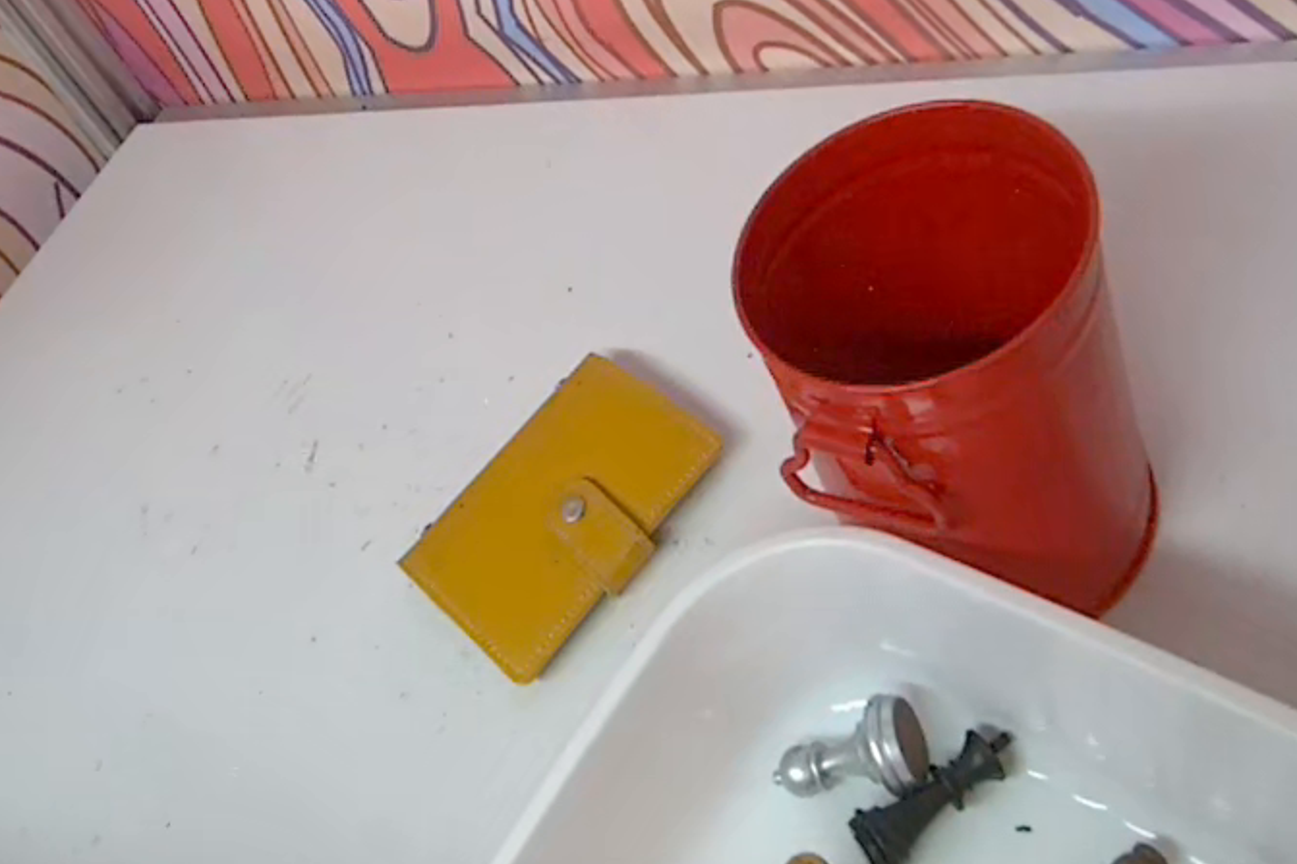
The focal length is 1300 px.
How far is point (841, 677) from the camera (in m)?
0.38
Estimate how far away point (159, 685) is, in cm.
51.2
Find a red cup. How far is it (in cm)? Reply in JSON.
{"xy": [919, 263], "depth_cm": 39.5}
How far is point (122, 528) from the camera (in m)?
0.59
